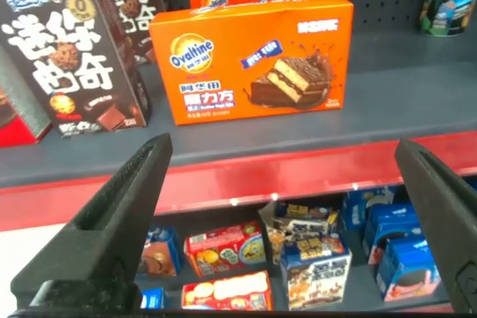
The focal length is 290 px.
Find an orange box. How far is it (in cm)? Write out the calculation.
Position in the image: (253, 56)
Endpoints: (161, 69), (348, 51)
Size in pixels = sqrt((348 - 161)**2 + (69 - 51)**2) = 188 px
True size ~ 17.5 cm
Distance = focal length * true size / size in pixels = 290 * 17.5 / 188 = 27.0 cm
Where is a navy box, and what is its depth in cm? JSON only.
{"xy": [408, 278], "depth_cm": 51.6}
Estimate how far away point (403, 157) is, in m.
0.118
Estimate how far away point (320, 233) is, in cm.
53.6
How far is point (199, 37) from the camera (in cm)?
25.1
